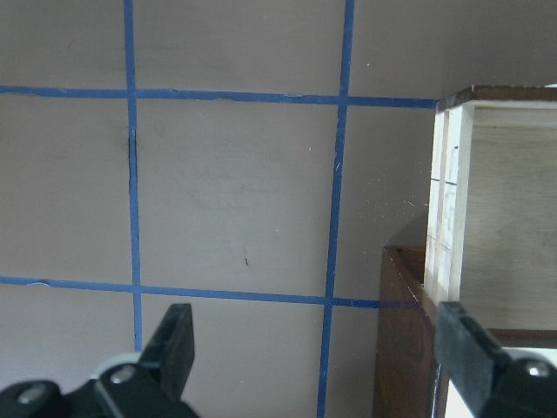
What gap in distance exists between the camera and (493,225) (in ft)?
1.113

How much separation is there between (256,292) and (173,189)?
0.518ft

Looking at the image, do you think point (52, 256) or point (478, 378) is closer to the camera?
point (478, 378)

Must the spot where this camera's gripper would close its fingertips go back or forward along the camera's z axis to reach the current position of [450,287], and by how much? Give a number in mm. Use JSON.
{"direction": "forward", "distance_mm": 147}

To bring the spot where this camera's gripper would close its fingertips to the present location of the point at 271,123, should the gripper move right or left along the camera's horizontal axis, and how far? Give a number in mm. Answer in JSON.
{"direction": "left", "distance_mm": 27}

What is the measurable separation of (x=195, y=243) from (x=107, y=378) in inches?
15.68

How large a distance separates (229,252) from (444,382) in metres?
0.282

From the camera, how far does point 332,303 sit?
49.2cm

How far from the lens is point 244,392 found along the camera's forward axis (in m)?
0.522

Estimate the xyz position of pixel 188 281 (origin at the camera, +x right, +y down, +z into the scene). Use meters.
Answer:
(-0.119, 0.090, 0.499)

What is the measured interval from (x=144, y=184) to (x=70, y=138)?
10.2 cm

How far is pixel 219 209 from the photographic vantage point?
0.479 metres

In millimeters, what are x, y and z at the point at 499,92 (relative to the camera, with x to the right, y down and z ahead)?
(138, -74, 261)

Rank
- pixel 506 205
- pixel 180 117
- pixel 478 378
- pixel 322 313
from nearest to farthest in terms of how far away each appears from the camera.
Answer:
pixel 478 378
pixel 506 205
pixel 180 117
pixel 322 313

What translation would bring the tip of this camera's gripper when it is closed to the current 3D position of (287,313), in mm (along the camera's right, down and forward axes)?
(-9, 90, 339)

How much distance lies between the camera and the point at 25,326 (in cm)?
52.5

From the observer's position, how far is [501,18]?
16.63 inches

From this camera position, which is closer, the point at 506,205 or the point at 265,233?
the point at 506,205

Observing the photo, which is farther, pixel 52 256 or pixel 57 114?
pixel 52 256

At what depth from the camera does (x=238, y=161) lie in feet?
1.533

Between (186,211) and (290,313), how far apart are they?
0.579 ft

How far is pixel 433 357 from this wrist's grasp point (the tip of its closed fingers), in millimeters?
170

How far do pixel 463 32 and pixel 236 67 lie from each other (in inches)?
9.61

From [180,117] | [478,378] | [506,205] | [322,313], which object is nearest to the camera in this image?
[478,378]

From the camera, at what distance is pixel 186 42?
0.446 metres

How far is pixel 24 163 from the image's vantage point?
0.483 metres

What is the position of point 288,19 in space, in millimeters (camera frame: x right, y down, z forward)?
(3, -202, 435)
